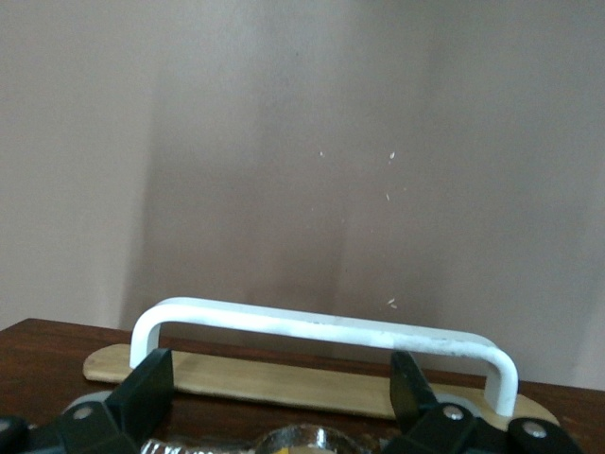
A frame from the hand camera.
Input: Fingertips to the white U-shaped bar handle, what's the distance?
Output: around 28 mm
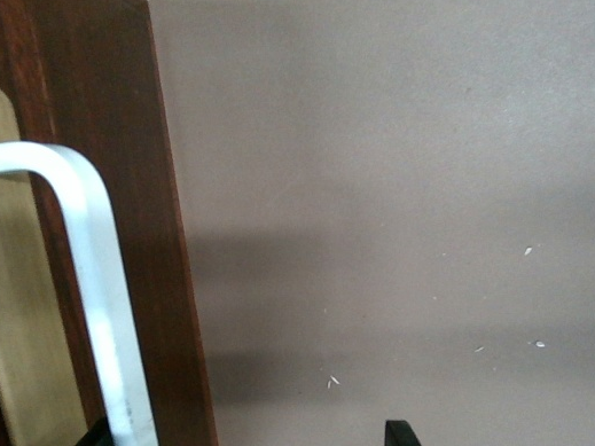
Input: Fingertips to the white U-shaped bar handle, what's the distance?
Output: around 108 mm
